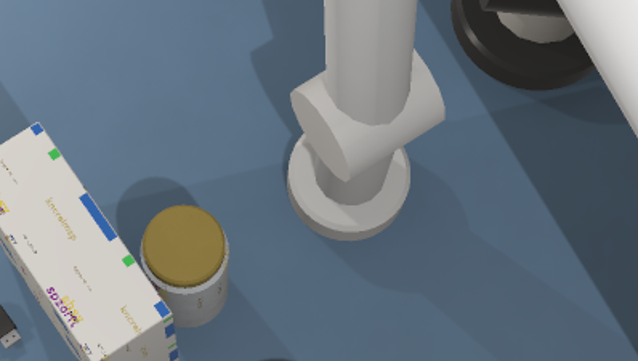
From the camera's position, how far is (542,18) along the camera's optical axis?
1206 millimetres

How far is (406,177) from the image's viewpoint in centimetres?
120.7

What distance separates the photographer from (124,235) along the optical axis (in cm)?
121.5

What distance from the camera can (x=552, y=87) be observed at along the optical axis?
1265mm

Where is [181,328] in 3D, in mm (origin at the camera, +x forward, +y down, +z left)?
(1195, 116, 108)

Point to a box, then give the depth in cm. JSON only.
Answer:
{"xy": [77, 267], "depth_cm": 98.1}

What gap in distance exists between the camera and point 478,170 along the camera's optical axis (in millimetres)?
1249

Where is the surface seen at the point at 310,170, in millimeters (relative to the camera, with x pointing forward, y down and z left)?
(1204, -7, 7)

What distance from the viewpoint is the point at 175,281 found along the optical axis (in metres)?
1.063

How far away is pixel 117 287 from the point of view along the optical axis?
979 mm

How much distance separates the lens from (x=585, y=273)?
122.9 centimetres
